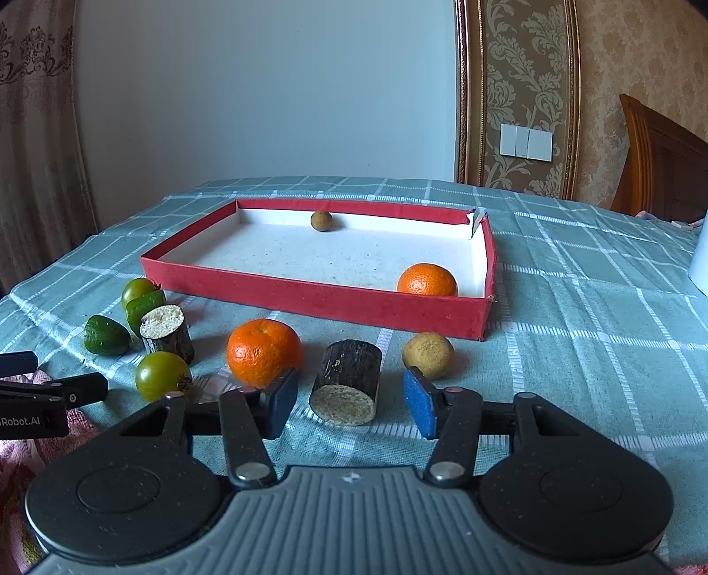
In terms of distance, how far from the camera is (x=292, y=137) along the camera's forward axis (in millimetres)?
844

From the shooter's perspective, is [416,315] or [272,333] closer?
[272,333]

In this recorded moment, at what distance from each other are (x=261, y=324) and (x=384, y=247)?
19.2cm

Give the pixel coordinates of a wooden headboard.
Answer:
[664, 168]

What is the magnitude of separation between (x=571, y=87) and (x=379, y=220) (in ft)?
2.74

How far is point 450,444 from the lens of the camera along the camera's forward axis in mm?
65

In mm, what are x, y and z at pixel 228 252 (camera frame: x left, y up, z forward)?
(136, 48, 352)

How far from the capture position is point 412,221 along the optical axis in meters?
0.37

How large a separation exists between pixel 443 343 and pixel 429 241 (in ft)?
0.65

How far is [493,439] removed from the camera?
0.471 feet

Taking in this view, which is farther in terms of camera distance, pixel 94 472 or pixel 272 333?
pixel 272 333

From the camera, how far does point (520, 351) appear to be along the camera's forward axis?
8.00 inches

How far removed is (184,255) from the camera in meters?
0.34

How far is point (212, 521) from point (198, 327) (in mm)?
221

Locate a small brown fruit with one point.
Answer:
(322, 220)

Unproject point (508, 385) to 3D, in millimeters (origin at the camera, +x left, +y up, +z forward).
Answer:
(-95, -54, 178)

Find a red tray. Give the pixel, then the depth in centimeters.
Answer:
(310,297), 23.4 centimeters

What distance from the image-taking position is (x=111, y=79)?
692mm

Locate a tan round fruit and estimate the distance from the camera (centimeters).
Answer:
[428,355], 17.9 centimeters

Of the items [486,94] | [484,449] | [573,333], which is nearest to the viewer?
[484,449]

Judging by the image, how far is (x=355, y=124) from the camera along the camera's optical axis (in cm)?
82.0
